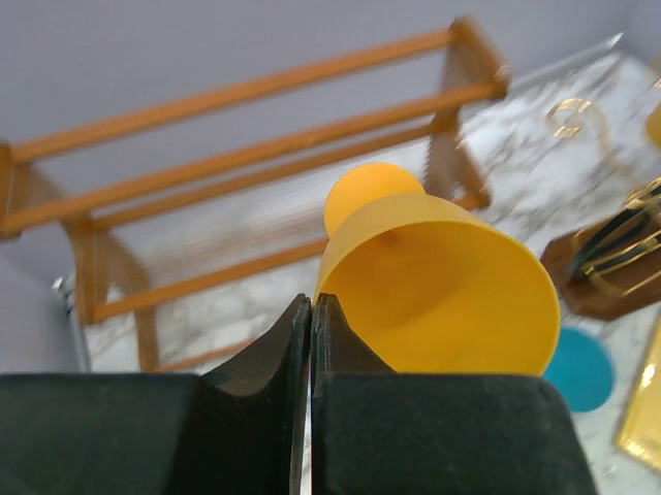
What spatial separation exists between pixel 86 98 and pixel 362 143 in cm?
33.4

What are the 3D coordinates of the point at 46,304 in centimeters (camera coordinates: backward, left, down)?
(-63.6, 45.7, 8.2)

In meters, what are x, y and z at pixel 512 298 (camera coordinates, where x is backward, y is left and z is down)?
(-0.165, -0.073, 0.019)

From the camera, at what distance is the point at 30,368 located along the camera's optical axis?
53.8 centimetres

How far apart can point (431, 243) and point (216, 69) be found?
43.9 centimetres

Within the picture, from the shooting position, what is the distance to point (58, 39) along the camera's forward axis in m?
0.408

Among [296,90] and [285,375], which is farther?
[296,90]

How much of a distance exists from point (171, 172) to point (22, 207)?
0.149 metres

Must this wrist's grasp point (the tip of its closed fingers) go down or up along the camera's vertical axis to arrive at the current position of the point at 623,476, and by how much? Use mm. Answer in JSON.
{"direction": "down", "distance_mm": 249}

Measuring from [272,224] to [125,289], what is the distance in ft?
0.796

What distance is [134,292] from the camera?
573 mm

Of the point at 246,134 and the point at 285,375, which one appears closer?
the point at 285,375

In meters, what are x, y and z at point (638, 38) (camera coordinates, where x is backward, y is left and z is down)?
(-0.803, -0.609, -0.429)

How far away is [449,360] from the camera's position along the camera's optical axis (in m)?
0.178

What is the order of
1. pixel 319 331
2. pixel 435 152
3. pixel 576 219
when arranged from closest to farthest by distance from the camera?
pixel 319 331 < pixel 435 152 < pixel 576 219

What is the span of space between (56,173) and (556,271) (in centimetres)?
68.7

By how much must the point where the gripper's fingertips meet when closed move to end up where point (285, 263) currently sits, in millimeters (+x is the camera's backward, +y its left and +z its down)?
(-320, 49, -6)

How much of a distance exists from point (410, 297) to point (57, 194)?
1.329 ft

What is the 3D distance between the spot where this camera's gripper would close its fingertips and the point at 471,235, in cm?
7.4

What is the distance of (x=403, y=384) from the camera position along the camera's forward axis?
33 mm

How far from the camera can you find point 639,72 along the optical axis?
0.767 m

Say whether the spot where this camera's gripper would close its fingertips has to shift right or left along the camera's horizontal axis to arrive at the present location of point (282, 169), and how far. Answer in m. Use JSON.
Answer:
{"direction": "left", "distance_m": 0.060}

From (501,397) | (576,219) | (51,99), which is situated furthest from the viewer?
(576,219)

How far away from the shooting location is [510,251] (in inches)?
6.07

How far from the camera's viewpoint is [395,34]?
1.912 feet

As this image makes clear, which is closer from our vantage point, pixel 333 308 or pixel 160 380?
pixel 160 380

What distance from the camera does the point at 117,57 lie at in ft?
1.463
